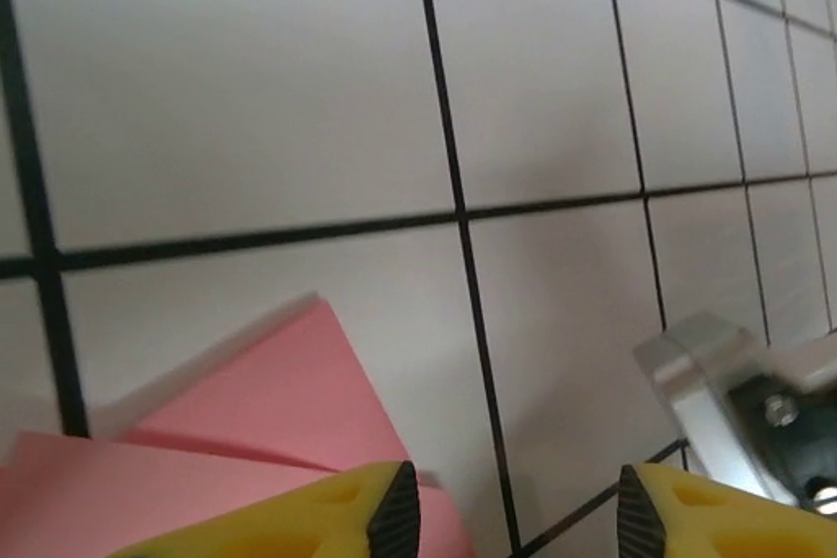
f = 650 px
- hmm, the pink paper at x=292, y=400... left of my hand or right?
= left
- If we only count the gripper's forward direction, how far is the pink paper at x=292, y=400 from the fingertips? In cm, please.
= 4.4
